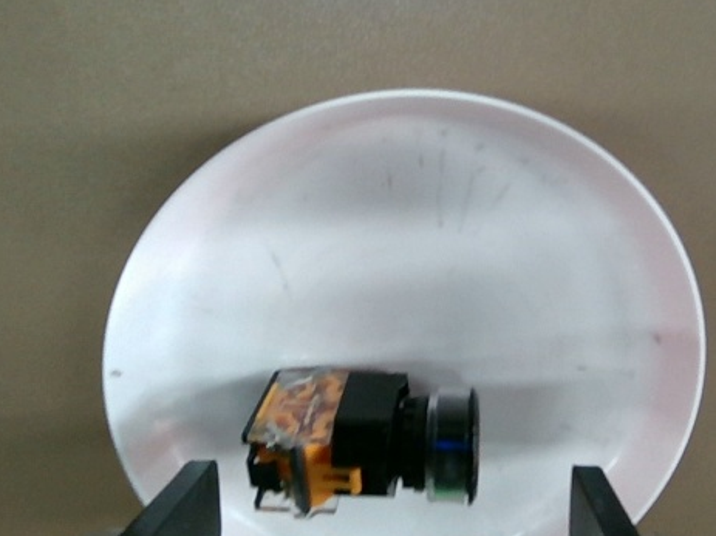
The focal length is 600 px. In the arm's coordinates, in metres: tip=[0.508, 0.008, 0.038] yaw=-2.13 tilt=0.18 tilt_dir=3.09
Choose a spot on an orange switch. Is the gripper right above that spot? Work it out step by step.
Orange switch: pixel (364, 436)
Where the gripper would land: (399, 460)
Gap right in the image ≈ -0.009 m
Gap up in the image ≈ 0.009 m
Image right, in the arm's axes = (cos(yaw), sin(yaw)) = (cos(-2.13), sin(-2.13)) = (-0.531, -0.848)
Image up, in the arm's axes = (-sin(yaw), cos(yaw)) = (0.848, -0.531)
Move = gap right × image right + gap up × image up = -0.009 × (-0.531, -0.848) + 0.009 × (0.848, -0.531) = (0.012, 0.003) m
New position = tip + move = (0.508, 0.008) + (0.012, 0.003) = (0.520, 0.011) m
Distance to move = √(0.012² + 0.003²) = 0.012 m
Lined up (within 0.02 m)? 0.012 < 0.02, so yes
